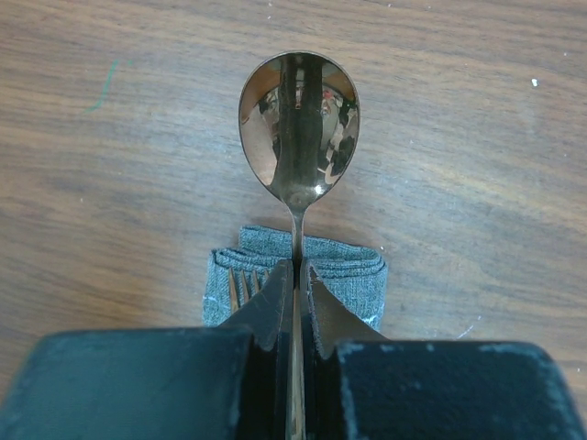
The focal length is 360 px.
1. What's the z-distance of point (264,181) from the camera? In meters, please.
~0.122 m
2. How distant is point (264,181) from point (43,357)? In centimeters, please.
~9.4 cm
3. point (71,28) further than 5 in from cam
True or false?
True
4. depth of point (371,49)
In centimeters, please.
~18.7 cm
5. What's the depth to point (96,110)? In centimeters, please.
~19.8 cm
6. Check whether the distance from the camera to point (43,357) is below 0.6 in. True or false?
False
